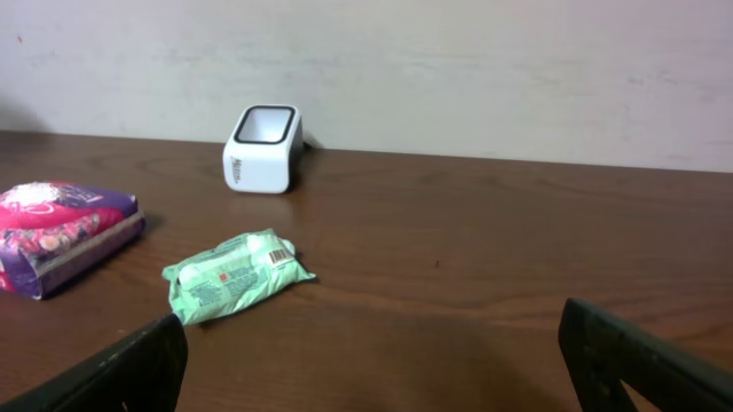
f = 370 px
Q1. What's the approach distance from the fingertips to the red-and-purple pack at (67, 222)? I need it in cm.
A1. 22.6 centimeters

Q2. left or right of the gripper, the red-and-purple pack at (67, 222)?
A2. left

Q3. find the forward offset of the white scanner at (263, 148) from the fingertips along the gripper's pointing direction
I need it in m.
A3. 0.386 meters

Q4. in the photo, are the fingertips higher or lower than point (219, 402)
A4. higher

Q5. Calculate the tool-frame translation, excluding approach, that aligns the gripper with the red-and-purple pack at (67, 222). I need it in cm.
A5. left: 27.3 centimeters, down: 8.4 centimeters

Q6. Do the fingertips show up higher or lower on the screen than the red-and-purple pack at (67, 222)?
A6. lower

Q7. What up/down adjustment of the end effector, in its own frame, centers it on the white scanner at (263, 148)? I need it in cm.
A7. down: 5.9 centimeters

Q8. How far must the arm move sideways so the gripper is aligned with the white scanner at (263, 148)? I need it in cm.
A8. left: 12.8 centimeters

